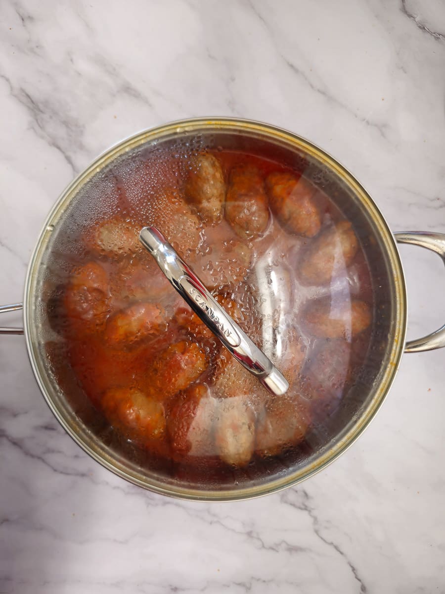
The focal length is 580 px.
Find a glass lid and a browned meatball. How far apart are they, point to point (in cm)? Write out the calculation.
Glass lid: pixel (252, 273), depth ≈ 41.8 cm
Browned meatball: pixel (246, 202), depth ≈ 42.7 cm
Offset in the image plane ≈ 5.3 cm
Depth offset = 42.7 - 41.8 = 0.9 cm
Straight-line distance = √(offset in the image plane² + depth offset²) = √(5.3² + 0.9²) = 5.4 cm
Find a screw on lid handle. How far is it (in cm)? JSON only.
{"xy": [212, 312], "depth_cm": 37.4}
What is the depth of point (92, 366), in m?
0.43
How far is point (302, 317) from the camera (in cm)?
42.7
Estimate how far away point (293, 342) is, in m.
0.42
